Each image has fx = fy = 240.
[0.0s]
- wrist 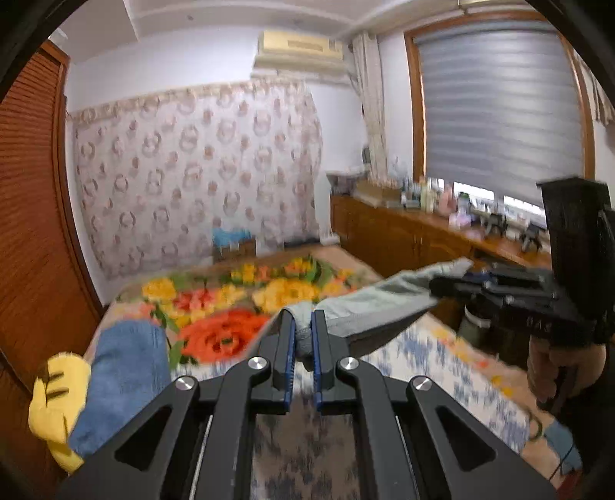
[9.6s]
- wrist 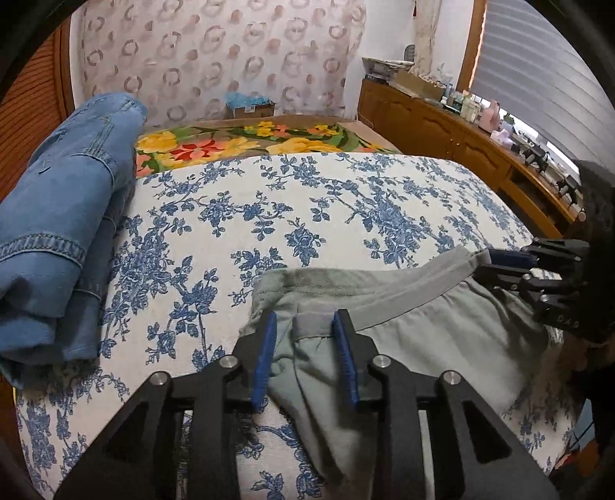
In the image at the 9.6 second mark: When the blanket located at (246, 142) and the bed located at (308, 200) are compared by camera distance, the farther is the blanket.
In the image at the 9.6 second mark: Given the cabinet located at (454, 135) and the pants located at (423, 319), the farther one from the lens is the cabinet.
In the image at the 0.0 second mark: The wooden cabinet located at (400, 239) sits 5 feet from the camera.
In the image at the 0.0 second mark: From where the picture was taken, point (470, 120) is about 4 feet away.
